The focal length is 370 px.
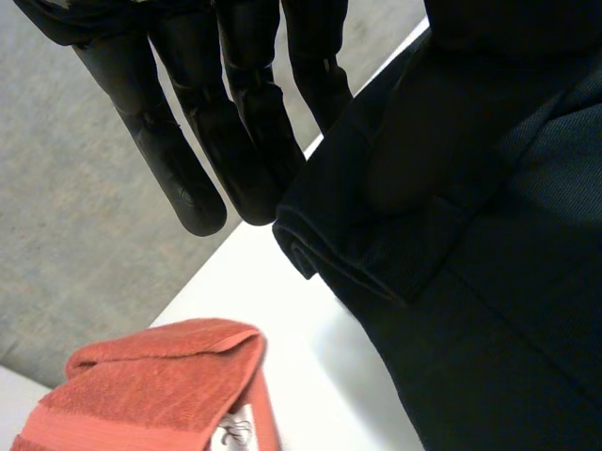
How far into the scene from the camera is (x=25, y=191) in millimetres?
512

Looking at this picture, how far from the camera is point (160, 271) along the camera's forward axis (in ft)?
1.979

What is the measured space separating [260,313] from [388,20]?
580 mm

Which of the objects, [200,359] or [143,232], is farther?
[143,232]

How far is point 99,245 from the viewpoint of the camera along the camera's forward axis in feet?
1.841

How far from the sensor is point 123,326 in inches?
23.60

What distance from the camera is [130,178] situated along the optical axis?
55.8 centimetres

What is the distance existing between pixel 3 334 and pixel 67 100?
1.167ft

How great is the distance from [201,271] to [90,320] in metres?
0.187

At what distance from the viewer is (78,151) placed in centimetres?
52.5

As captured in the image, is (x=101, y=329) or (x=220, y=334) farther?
(x=101, y=329)

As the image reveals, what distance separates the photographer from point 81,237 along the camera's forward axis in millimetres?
549

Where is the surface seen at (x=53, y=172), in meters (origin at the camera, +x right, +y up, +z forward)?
(-0.353, 0.080, 0.519)

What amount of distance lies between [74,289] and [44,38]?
13.94 inches

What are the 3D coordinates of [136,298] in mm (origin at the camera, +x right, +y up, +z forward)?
(-269, -114, 598)

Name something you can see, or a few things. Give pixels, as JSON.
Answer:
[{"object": "cloth", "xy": [375, 235]}]

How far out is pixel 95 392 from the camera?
1.067ft
